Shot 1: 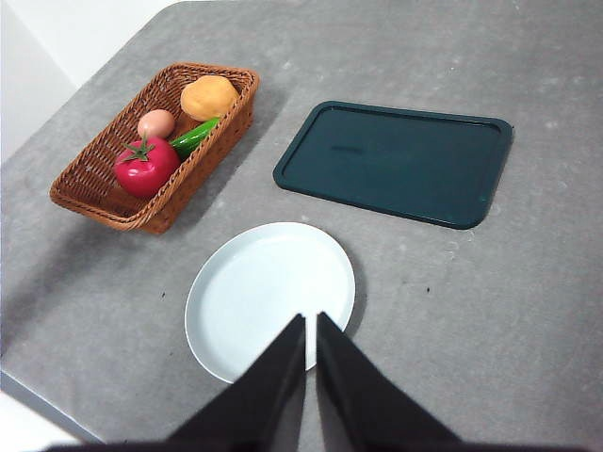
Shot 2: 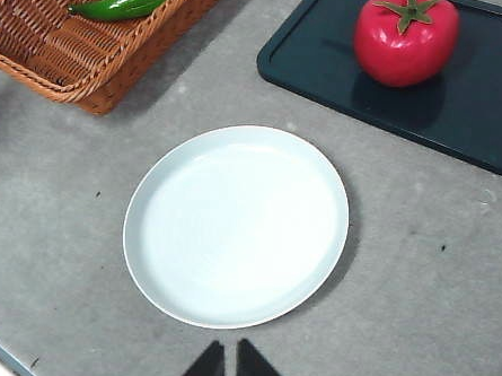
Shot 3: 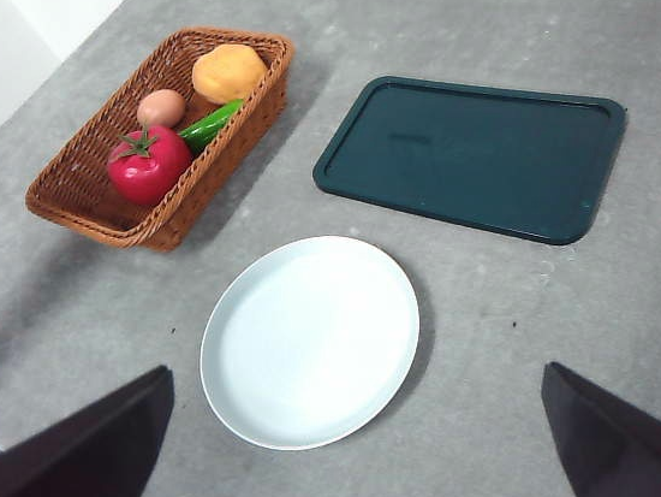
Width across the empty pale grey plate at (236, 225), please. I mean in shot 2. 18.6 cm or so.
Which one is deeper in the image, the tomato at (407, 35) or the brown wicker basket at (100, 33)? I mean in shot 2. The farther one is the brown wicker basket.
